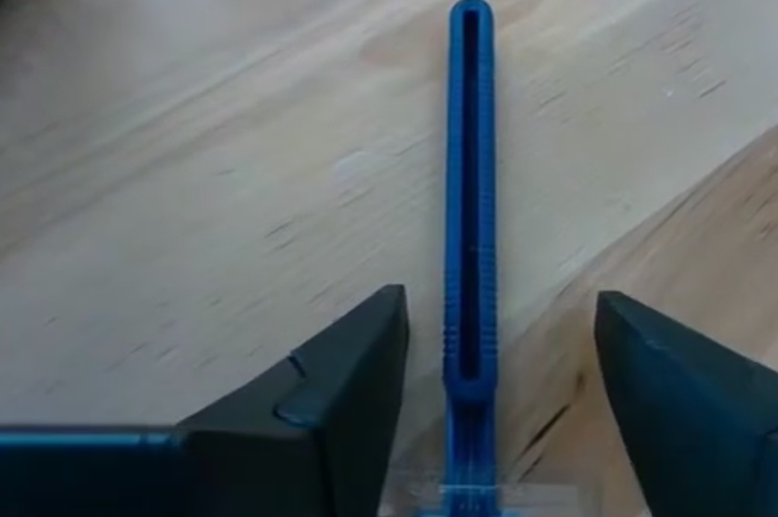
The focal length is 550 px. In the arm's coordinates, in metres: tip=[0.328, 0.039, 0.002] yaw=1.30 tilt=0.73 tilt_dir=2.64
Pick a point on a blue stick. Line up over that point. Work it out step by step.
Blue stick: at (470, 203)
Going straight down, the gripper lands at: (498, 320)
Offset right in the image: about -0.008 m
Offset up in the image: about 0.021 m
Image right, in the arm's axes = (cos(yaw), sin(yaw)) = (cos(1.30), sin(1.30)) = (0.267, 0.964)
Image up, in the arm's axes = (-sin(yaw), cos(yaw)) = (-0.964, 0.267)
Move = offset right * image right + offset up * image up = -0.008 * (0.267, 0.964) + 0.021 * (-0.964, 0.267) = (-0.022, -0.002) m
New position = tip + move = (0.328, 0.039) + (-0.022, -0.002) = (0.306, 0.037) m
Length of the move = sqrt((-0.022)^2 + (-0.002)^2) = 0.022 m
Lined up already (within 0.02 m)? 0.022 >= 0.02, so no
